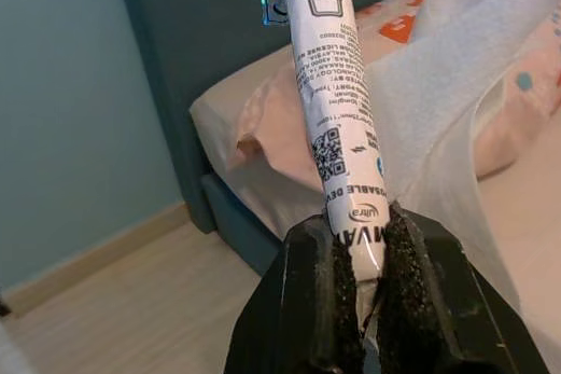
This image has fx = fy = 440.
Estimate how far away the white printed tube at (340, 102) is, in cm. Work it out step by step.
True size ≈ 1.6 cm
Edge pixels: (303, 109), (368, 97)
Apparent size = √((368 − 303)² + (109 − 97)²) = 66 px
Distance = focal length × true size / apparent size = 440 × 1.6 / 66 = 10.7 cm
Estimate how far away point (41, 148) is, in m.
0.823
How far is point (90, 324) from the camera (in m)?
0.917
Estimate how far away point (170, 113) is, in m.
0.878
